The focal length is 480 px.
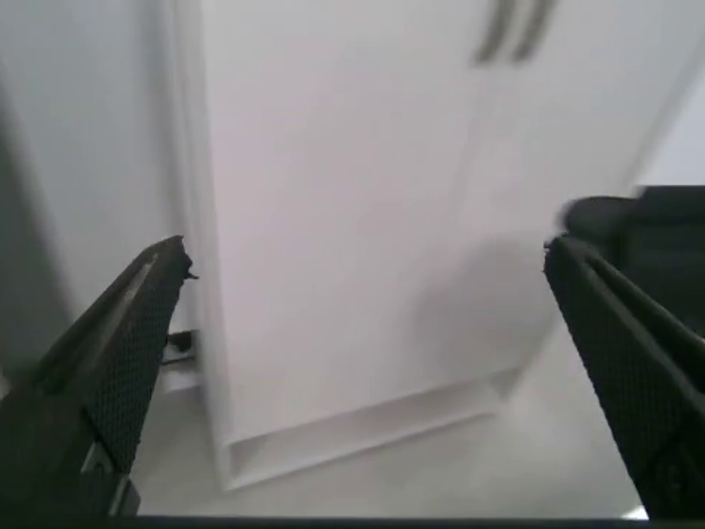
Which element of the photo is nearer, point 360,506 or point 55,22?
point 55,22

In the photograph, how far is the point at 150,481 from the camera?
695mm

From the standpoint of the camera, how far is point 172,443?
74.0cm

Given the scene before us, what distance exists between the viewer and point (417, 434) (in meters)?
0.814

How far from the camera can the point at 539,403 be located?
887mm

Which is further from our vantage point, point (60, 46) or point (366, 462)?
point (366, 462)

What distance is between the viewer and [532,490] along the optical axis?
2.524ft

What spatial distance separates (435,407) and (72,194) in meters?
0.636

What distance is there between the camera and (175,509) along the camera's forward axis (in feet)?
2.207

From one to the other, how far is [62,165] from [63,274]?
6.59 inches

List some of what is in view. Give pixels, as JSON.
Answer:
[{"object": "white cabinet", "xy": [347, 219]}]

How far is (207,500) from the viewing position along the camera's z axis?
686mm

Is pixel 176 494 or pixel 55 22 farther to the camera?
pixel 176 494

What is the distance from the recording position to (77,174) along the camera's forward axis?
55.5cm

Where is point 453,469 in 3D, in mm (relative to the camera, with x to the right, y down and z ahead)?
(162, 332, 776)

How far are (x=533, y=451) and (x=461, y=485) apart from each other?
150 mm

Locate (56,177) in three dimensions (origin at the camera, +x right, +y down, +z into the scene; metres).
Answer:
(-0.348, -0.103, 0.547)

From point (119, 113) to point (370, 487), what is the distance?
627 millimetres
